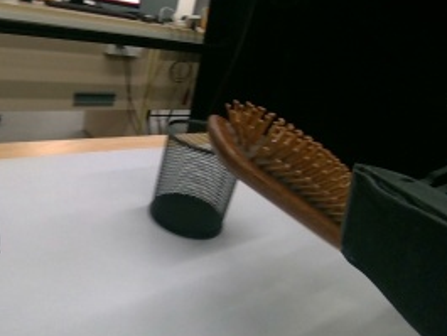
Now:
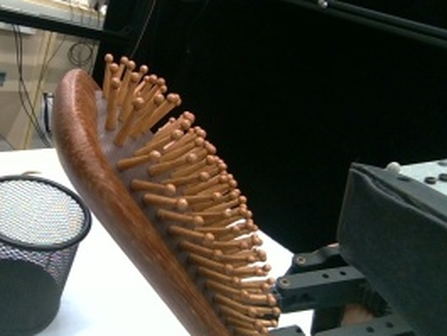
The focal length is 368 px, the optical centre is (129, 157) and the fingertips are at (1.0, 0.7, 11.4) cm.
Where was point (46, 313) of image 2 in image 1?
[215, 226]
